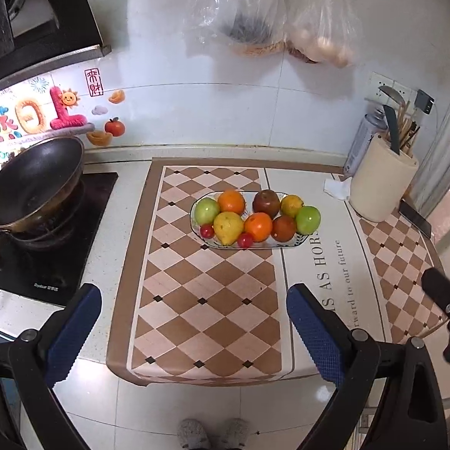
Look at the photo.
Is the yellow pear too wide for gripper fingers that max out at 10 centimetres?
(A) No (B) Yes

A

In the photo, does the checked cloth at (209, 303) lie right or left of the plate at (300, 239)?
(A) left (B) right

A

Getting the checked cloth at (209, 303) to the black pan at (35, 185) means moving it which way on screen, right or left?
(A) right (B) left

B

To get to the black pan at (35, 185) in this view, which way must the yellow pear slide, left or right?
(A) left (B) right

A

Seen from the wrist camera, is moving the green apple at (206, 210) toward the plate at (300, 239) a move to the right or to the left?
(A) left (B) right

B

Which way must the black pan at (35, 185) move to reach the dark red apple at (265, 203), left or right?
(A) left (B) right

B

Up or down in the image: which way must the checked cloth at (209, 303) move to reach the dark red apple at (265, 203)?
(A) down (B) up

B

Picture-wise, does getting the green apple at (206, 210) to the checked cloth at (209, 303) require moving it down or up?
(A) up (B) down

B

